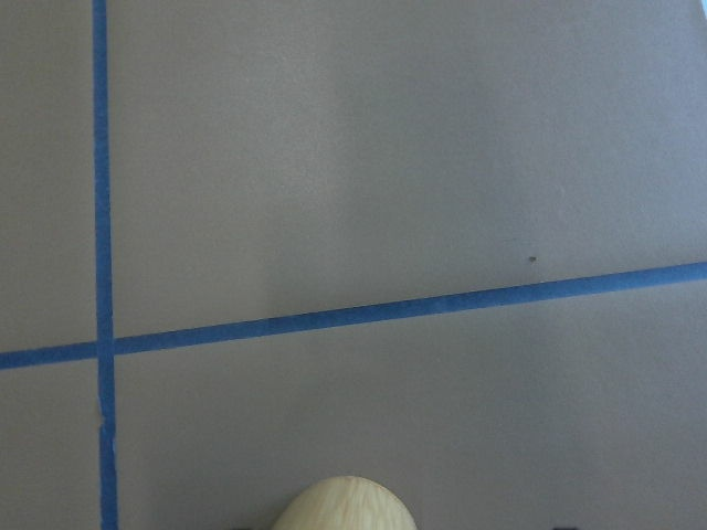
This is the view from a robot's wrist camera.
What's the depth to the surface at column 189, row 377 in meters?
0.307
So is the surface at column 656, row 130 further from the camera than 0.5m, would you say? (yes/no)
no
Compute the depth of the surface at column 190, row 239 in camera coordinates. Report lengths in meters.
0.323
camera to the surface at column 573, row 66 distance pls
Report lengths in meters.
0.334
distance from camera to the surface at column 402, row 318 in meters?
0.308
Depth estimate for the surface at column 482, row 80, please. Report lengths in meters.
0.335
